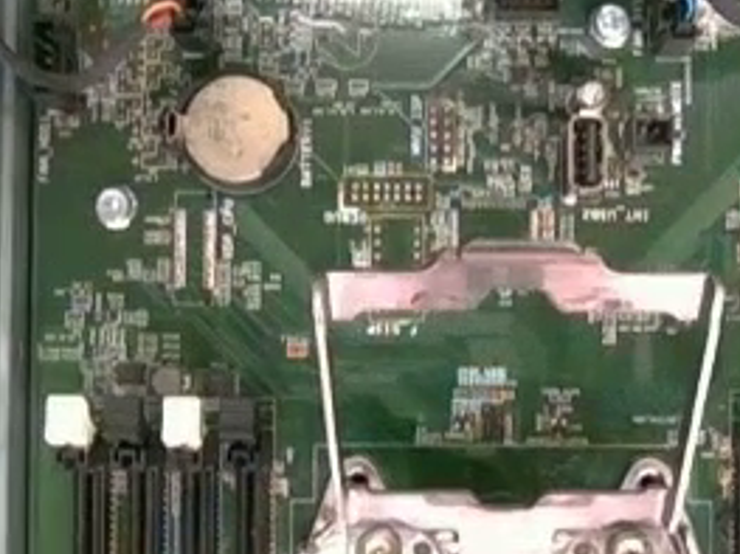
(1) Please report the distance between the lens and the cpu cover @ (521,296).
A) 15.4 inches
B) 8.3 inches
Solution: B)
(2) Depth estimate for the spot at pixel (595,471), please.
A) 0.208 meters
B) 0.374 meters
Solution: A)
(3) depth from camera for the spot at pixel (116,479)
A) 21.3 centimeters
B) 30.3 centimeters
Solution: A)
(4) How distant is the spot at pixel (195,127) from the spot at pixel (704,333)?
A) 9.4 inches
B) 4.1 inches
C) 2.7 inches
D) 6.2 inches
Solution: B)
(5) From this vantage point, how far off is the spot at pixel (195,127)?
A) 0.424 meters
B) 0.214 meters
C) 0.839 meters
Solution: B)
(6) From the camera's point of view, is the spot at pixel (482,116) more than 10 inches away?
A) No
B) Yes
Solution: A)
